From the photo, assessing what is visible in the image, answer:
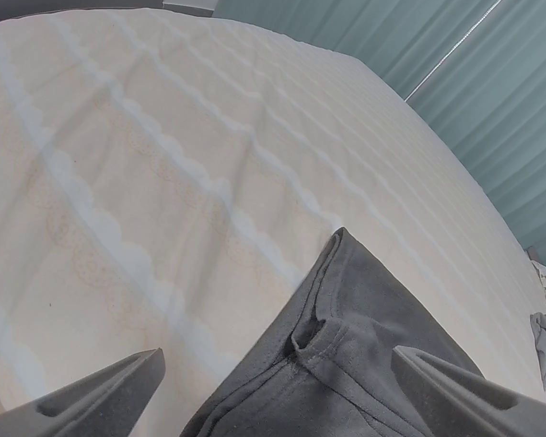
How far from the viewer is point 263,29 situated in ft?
1.795

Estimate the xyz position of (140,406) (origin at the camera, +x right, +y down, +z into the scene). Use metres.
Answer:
(-0.049, 0.067, 0.069)

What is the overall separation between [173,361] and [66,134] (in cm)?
16.6

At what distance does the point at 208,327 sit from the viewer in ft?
0.412

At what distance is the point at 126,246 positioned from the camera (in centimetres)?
12.7

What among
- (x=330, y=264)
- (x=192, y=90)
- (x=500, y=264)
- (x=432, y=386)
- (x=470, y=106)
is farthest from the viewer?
(x=470, y=106)

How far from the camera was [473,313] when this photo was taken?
28.7 centimetres

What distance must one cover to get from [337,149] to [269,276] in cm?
22.7

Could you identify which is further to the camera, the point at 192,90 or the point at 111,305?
the point at 192,90

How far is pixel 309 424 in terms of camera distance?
107 millimetres

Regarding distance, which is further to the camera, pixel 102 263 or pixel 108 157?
pixel 108 157

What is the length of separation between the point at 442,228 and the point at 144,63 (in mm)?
498

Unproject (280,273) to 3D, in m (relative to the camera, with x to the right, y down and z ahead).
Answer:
(0.005, 0.038, 0.170)

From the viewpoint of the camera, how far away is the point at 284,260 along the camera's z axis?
0.582ft

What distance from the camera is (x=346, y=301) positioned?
6.74 inches

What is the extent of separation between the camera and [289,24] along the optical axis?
153.3 centimetres

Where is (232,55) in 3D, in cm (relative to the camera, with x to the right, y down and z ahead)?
(-6.4, -25.9, 35.4)

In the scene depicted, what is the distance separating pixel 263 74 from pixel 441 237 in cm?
38.7

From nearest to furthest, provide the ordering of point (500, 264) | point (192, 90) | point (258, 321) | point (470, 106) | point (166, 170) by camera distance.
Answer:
point (258, 321) → point (166, 170) → point (192, 90) → point (500, 264) → point (470, 106)

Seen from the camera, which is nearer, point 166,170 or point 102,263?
point 102,263

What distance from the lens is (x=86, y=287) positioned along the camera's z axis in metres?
0.105

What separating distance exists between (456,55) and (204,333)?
173.1 centimetres

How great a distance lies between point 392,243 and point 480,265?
31.5 centimetres
